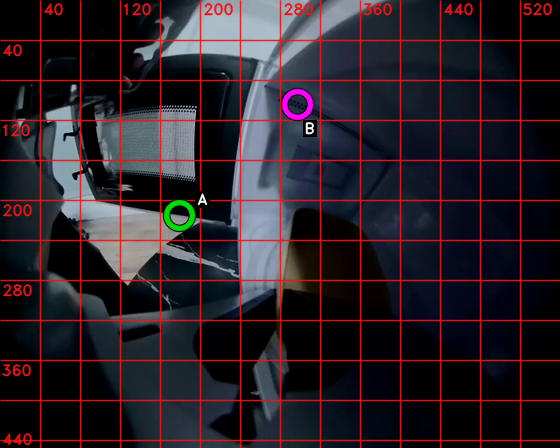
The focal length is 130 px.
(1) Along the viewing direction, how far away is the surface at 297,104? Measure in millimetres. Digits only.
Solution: 110
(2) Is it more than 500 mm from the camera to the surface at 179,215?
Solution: No
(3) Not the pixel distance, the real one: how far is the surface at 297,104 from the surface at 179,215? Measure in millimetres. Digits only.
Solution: 253
